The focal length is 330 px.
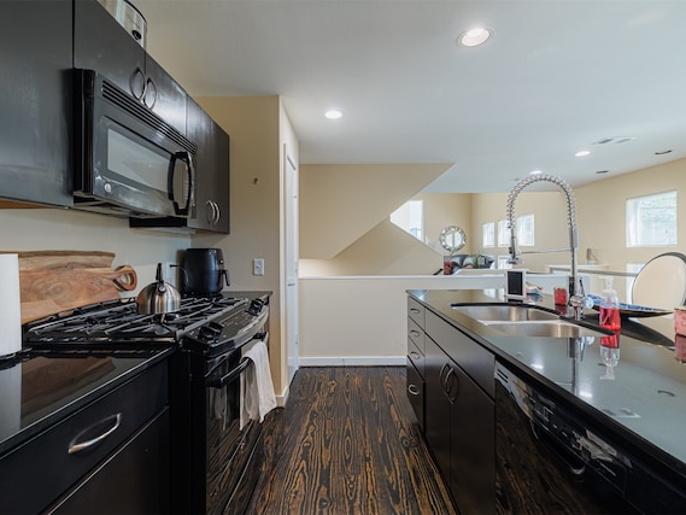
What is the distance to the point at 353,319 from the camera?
3515mm

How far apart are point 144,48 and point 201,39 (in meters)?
0.52

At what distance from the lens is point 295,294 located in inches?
127

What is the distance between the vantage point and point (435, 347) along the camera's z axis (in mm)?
1708

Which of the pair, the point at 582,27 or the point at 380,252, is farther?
the point at 380,252

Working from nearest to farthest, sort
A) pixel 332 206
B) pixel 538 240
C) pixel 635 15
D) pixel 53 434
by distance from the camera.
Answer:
1. pixel 53 434
2. pixel 635 15
3. pixel 332 206
4. pixel 538 240

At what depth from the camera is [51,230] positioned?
1367 mm

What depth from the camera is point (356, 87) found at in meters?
2.36

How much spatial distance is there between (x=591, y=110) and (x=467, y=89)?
4.00ft

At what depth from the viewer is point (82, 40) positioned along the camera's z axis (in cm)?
106

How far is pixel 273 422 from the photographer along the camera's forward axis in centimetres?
232

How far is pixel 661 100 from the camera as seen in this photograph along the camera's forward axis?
2.58 m

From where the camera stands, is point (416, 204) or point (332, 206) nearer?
point (332, 206)

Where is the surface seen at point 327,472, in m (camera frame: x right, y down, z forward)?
(-0.09, 1.17, 1.82)

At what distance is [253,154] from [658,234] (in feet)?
18.4

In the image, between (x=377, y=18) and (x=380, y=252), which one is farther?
(x=380, y=252)

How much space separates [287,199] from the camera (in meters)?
2.76

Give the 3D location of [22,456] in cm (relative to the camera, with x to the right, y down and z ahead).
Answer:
(-57, 35, 59)

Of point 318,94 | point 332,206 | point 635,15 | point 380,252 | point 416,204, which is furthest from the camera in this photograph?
point 416,204

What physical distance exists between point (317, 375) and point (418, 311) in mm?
1563

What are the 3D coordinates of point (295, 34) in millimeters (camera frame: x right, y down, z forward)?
(-253, -1202, 1793)

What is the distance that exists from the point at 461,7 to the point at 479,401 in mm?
1751

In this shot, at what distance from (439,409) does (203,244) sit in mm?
1959
